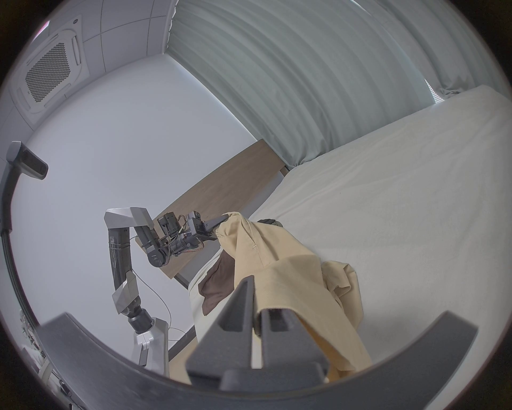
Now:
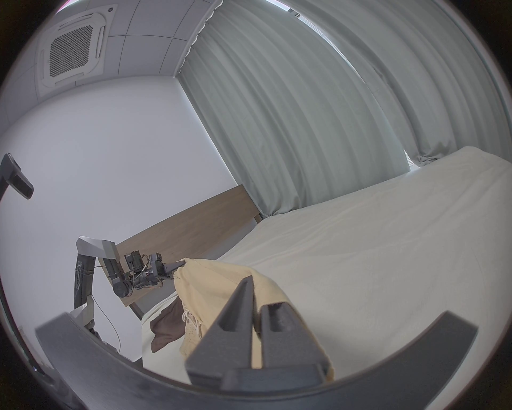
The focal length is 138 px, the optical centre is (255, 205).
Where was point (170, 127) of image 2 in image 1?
[175, 99]
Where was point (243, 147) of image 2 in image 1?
[256, 99]
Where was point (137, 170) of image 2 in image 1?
[154, 148]
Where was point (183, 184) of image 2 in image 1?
[203, 149]
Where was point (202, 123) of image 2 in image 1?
[207, 87]
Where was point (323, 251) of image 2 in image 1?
[366, 180]
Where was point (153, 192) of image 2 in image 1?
[175, 163]
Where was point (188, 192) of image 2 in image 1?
[210, 156]
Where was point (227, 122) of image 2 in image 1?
[233, 79]
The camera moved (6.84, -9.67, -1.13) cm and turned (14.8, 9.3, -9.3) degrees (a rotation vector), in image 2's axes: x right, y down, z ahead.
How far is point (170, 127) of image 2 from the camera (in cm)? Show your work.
In image 1: (175, 99)
Lens distortion: too large to triangulate
Depth ≈ 125.4 cm
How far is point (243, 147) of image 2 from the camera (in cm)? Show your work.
In image 1: (256, 99)
Lens distortion: too large to triangulate
Depth ≈ 136.2 cm
